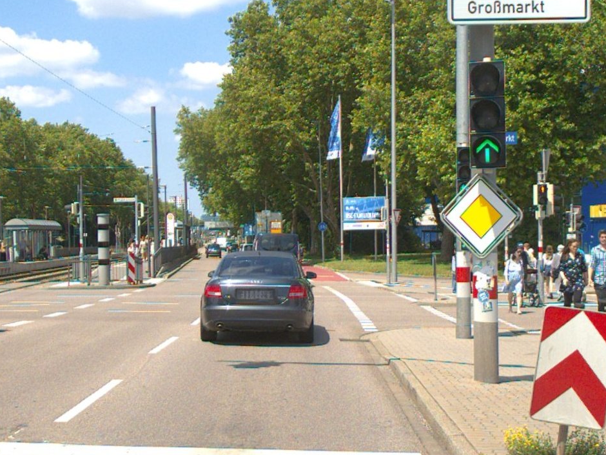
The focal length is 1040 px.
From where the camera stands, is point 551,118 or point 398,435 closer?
point 398,435

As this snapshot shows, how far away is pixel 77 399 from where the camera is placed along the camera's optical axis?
10.5 meters

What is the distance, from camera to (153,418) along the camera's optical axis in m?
9.31

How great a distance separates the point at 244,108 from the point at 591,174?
31.6 m

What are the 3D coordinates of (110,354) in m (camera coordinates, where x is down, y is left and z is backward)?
(1.71, 2.72, -14.64)

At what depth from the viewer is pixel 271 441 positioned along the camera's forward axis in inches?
329

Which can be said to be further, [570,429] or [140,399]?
[140,399]

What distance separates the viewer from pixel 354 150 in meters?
78.4

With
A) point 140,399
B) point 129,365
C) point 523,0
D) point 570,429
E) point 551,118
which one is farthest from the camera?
point 551,118

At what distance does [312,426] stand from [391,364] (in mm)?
5082

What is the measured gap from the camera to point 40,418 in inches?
364

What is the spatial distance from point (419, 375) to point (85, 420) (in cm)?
422

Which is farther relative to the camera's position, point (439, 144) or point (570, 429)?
point (439, 144)

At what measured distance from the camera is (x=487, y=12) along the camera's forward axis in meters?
11.4

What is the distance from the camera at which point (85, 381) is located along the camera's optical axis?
1173 cm

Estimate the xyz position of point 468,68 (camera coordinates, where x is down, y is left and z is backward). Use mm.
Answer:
(-7595, -8264, -52388)

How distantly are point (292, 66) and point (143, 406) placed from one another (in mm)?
69884

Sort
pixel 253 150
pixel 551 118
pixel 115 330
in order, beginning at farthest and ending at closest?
pixel 253 150 > pixel 551 118 > pixel 115 330

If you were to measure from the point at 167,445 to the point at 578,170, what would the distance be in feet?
155

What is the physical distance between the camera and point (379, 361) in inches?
565

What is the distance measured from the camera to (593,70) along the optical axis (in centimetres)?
5124

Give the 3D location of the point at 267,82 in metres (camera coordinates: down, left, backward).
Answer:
(-10.33, 2.71, -78.16)

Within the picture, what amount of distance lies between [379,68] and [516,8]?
56.8 metres
